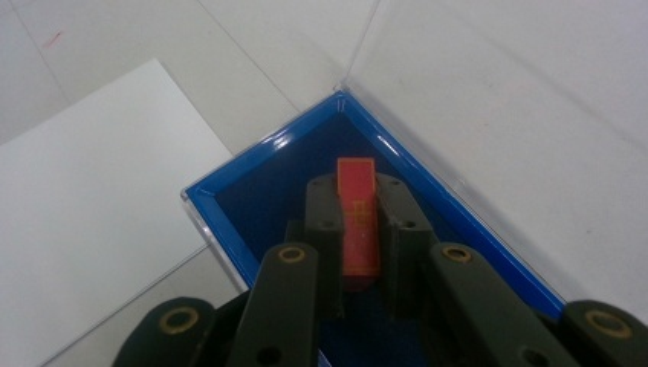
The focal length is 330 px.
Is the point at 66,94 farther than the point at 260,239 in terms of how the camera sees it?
Yes

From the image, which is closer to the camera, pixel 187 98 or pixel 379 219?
pixel 379 219

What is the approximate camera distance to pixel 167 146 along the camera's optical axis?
0.160 meters

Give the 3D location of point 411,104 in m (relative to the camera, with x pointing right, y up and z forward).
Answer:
(0.044, 0.039, 0.167)

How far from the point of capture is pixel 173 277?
0.446 ft

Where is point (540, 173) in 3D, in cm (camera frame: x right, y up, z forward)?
(9.9, 0.4, 15.0)

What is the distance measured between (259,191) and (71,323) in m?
0.090

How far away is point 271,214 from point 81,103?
4.98 inches

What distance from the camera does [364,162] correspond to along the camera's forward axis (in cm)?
10.1

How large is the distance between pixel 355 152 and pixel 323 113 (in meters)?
0.023

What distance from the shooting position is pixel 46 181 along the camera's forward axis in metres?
0.154

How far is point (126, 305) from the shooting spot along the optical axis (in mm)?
132

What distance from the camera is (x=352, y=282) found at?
0.090m

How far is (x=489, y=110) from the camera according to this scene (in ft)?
0.538

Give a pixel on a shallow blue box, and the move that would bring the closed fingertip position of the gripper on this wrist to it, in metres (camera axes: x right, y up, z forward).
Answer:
(252, 207), offset (-0.036, -0.003, 0.018)

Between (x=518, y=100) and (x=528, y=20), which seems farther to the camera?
(x=528, y=20)

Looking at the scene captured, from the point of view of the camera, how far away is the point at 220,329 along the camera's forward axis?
0.060 m

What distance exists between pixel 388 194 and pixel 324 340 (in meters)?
0.056
